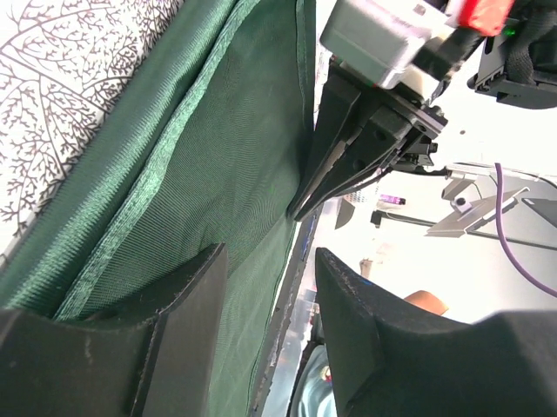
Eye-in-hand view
- which farther the spot at pixel (493, 287) or the spot at pixel (80, 144): The spot at pixel (493, 287).
- the spot at pixel (271, 268) vs the spot at pixel (157, 204) closest: The spot at pixel (157, 204).
- more remote of the spot at pixel (525, 243) and the spot at pixel (150, 397): The spot at pixel (525, 243).
- the spot at pixel (155, 378) distance to camera: 6.4 cm.
